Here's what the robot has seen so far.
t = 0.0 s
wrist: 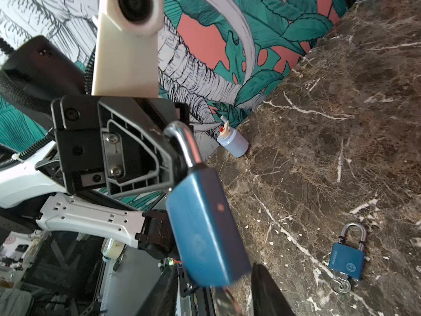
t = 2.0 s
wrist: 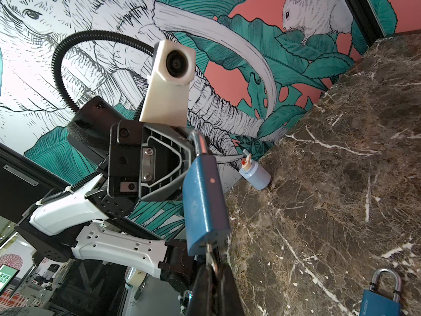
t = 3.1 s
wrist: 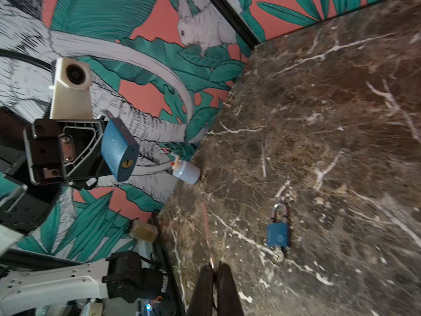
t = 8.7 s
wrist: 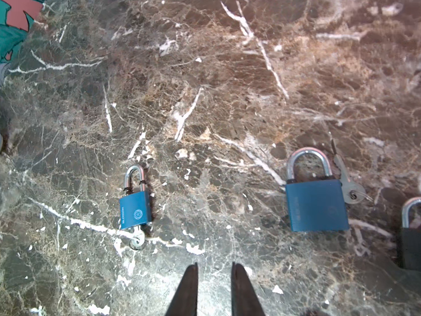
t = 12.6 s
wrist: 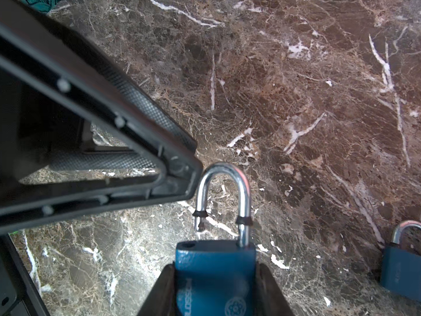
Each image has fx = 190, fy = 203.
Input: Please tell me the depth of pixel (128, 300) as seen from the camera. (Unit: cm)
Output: 23.1 centimeters
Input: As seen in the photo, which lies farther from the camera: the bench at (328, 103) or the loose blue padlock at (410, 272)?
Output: the bench
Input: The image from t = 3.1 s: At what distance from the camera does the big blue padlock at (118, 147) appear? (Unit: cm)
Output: 17.4 centimeters
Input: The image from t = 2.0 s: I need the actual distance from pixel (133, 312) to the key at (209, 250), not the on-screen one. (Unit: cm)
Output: 82.1 centimeters
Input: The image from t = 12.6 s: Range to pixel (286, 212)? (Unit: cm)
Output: 22.7 centimeters
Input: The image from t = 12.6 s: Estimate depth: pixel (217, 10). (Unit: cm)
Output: 31.5 centimeters
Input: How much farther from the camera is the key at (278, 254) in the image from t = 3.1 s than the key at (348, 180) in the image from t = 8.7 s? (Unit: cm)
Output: 13.5 centimeters
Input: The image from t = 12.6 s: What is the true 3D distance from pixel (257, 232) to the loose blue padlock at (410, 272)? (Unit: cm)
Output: 14.7 centimeters
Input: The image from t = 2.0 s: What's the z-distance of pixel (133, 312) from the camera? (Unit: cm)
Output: 69.6 centimeters
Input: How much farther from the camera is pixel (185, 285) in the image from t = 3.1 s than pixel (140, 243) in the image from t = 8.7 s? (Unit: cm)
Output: 23.2 centimeters
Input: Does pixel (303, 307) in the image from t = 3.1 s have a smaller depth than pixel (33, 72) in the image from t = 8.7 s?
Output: yes
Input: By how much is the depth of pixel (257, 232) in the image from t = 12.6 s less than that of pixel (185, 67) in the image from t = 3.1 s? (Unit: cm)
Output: 47.3 centimeters
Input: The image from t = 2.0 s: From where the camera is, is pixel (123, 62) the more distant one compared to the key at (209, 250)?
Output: yes
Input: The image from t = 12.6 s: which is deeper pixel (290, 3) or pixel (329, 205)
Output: pixel (290, 3)
